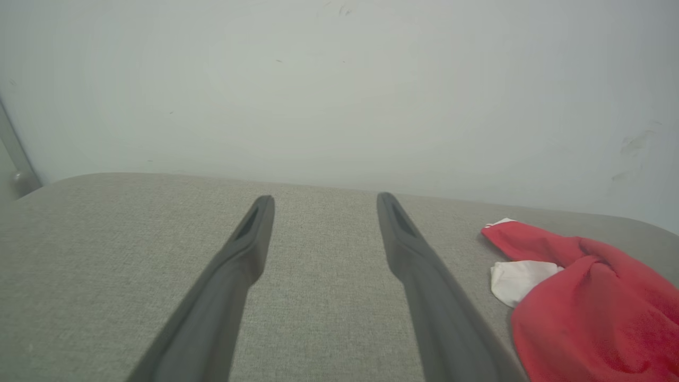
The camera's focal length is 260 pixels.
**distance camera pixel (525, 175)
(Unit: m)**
About 0.608 meters

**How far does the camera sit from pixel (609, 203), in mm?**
About 664 millimeters

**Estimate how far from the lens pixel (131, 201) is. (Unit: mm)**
About 318 millimeters

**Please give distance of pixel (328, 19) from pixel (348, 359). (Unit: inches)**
About 19.0 inches

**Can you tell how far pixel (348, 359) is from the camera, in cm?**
About 18.3 centimeters

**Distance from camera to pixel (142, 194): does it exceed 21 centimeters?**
Yes

